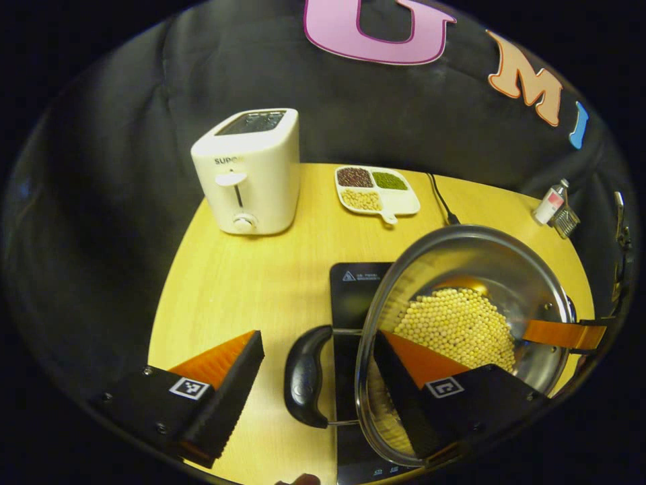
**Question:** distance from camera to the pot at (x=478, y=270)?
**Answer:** 195 millimeters

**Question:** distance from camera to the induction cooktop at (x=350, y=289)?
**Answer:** 214 millimeters

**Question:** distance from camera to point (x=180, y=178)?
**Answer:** 438 millimeters

